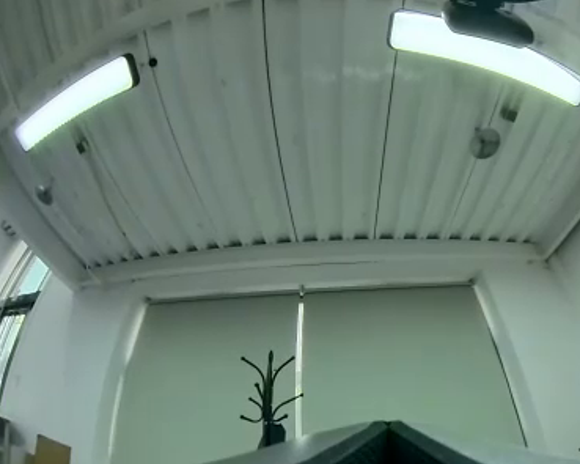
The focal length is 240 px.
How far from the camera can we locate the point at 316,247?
2160 millimetres

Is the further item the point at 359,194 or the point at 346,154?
the point at 359,194

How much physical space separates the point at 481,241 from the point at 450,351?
3.893 feet

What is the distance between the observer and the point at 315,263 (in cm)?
209.2

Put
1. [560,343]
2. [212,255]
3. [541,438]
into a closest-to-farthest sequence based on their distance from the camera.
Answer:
[541,438] → [560,343] → [212,255]

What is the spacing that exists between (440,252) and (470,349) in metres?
0.917

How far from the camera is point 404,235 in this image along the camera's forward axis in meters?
2.006

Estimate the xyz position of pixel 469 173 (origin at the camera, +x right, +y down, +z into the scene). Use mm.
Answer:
(1290, -532, 1501)

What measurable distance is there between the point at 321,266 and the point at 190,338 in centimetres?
134.9

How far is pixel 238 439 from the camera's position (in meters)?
1.334

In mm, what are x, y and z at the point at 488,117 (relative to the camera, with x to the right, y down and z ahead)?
(1199, -874, 1223)

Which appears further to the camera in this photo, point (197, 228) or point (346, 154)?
point (197, 228)

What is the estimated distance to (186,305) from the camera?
2384 millimetres

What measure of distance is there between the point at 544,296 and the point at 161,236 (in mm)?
3735

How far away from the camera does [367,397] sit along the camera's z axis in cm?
132.4

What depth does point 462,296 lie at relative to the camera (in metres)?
1.724

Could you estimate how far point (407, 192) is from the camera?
1.738 m

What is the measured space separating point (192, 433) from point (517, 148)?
3252 mm

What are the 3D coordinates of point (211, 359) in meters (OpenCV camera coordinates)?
(-0.716, 1.002, 1.873)

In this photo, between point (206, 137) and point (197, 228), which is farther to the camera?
point (197, 228)

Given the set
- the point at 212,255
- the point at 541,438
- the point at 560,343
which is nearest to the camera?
the point at 541,438

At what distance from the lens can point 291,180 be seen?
185.1 cm

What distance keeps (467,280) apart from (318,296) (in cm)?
147.1
